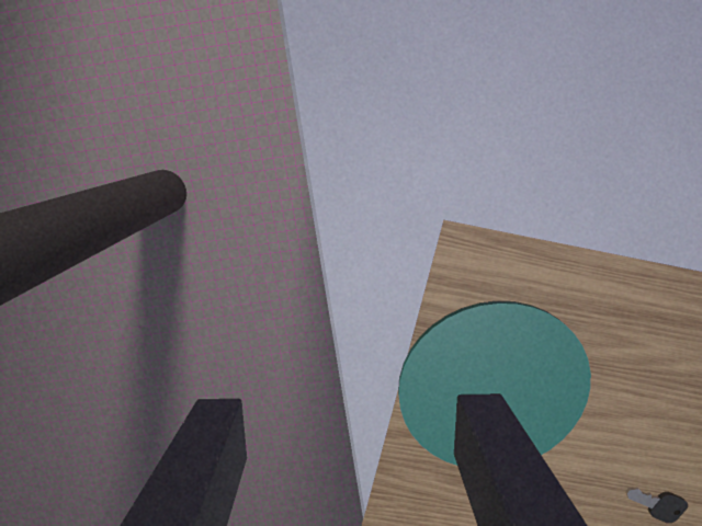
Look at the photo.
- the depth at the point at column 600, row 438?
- ~26.5 centimetres
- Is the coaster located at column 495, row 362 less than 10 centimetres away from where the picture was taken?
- nope
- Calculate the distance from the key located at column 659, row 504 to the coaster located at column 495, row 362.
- ~14.5 centimetres
